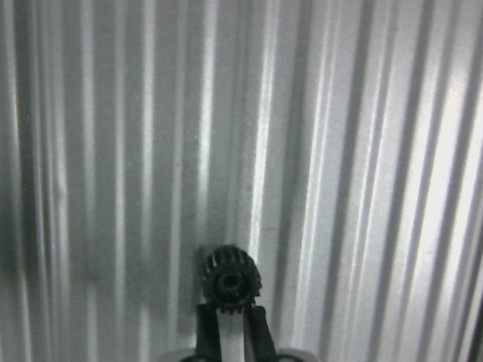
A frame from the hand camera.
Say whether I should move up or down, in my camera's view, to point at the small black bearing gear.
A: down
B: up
B: up
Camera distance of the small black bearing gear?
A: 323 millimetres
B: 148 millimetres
B: 148 millimetres
